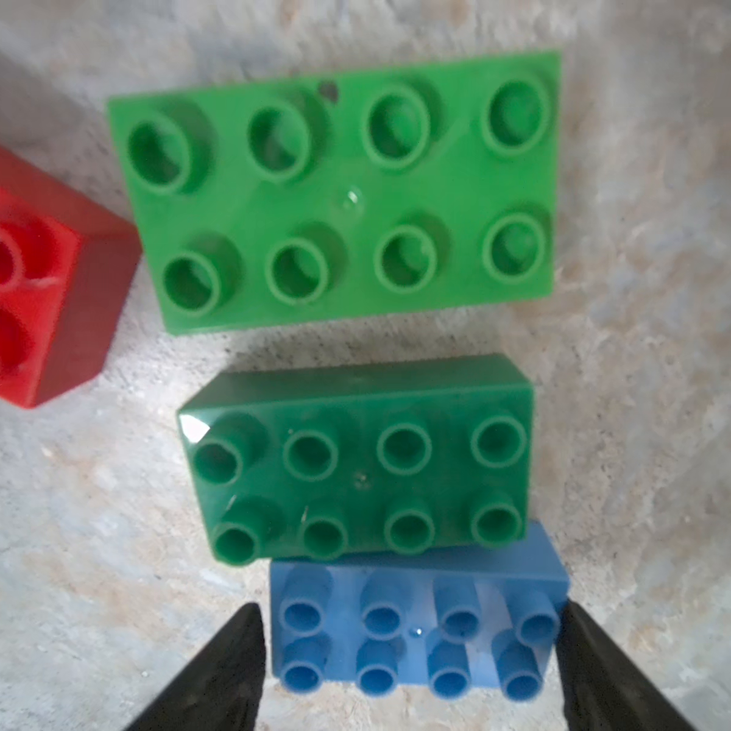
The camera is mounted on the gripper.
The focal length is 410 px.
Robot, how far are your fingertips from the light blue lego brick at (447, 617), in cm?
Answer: approx 1.7 centimeters
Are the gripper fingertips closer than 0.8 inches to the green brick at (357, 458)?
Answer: nope
